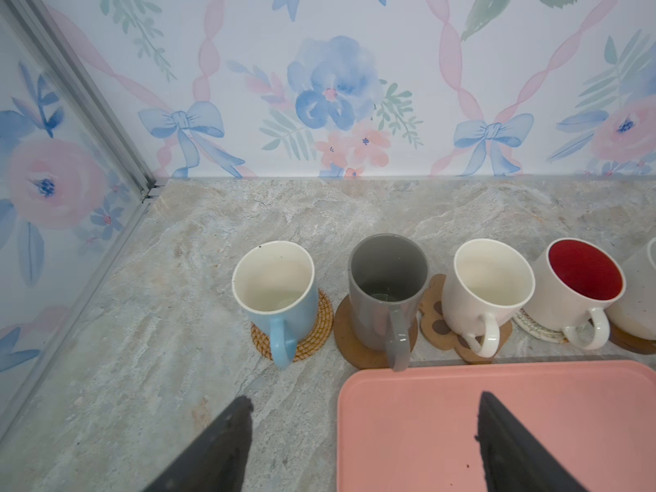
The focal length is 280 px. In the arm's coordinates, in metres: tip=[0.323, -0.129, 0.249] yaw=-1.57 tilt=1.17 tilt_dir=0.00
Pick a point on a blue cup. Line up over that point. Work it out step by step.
Blue cup: at (274, 284)
Where the gripper would land: (354, 473)
Gap right in the picture ≈ -0.102 m
Gap up in the picture ≈ 0.174 m
Picture right, in the arm's axes = (cos(yaw), sin(yaw)) = (cos(-1.57), sin(-1.57)) = (0.001, -1.000)
Picture up, in the arm's axes = (-sin(yaw), cos(yaw)) = (1.000, 0.001)
Move = gap right × picture right + gap up × picture up = -0.102 × (0.001, -1.000) + 0.174 × (1.000, 0.001) = (0.174, 0.102) m
Goal = tip + move = (0.323, -0.129) + (0.174, 0.102) = (0.497, -0.027) m
Distance to move = √(0.174² + 0.102²) = 0.202 m
Lined up before moving (within 0.02 m)? 0.202 ≥ 0.02, so no
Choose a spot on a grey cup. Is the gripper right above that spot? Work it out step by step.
Grey cup: at (389, 265)
Where the gripper would land: (354, 473)
Gap right in the picture ≈ 0.039 m
Gap up in the picture ≈ 0.180 m
Picture right, in the arm's axes = (cos(yaw), sin(yaw)) = (cos(-1.57), sin(-1.57)) = (0.001, -1.000)
Picture up, in the arm's axes = (-sin(yaw), cos(yaw)) = (1.000, 0.001)
Move = gap right × picture right + gap up × picture up = 0.039 × (0.001, -1.000) + 0.180 × (1.000, 0.001) = (0.180, -0.039) m
Goal = tip + move = (0.323, -0.129) + (0.180, -0.039) = (0.503, -0.168) m
Distance to move = √(0.180² + (-0.039)²) = 0.184 m
Lined up (within 0.02 m)? 0.184 ≥ 0.02, so no
